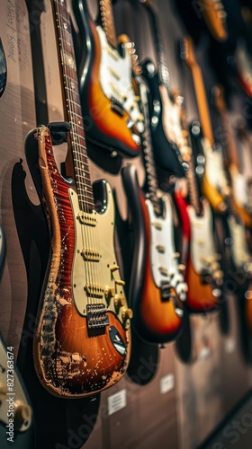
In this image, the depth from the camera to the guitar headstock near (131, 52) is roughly 2.30 m.
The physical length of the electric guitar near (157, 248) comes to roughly 0.93 m.
